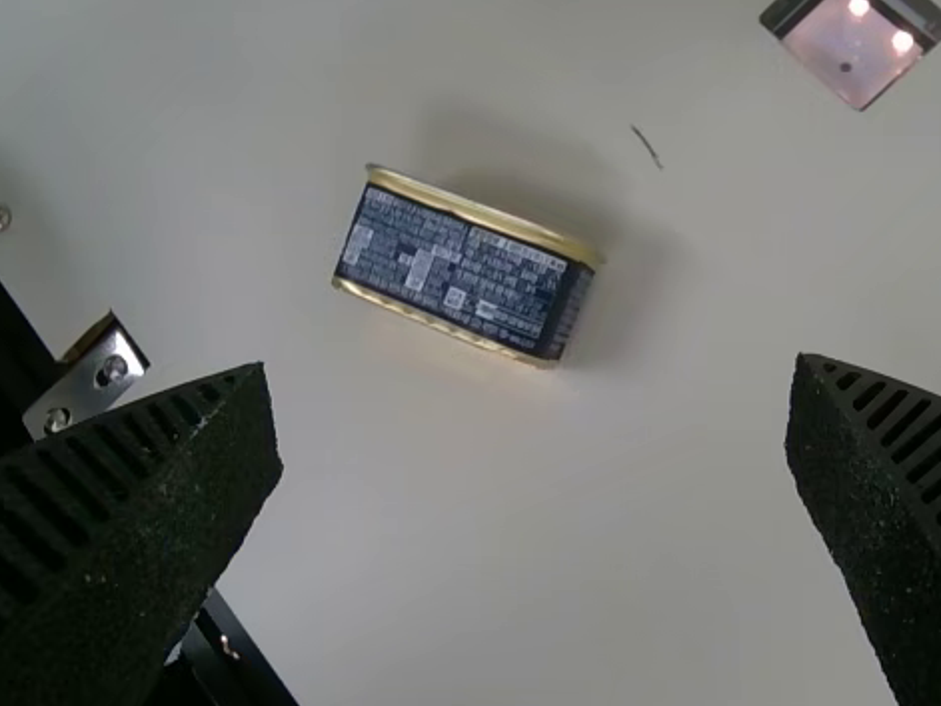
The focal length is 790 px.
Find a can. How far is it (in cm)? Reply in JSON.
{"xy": [452, 263], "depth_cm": 29.5}
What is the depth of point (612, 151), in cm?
33.9
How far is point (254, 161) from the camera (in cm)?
37.8
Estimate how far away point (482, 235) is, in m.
0.29
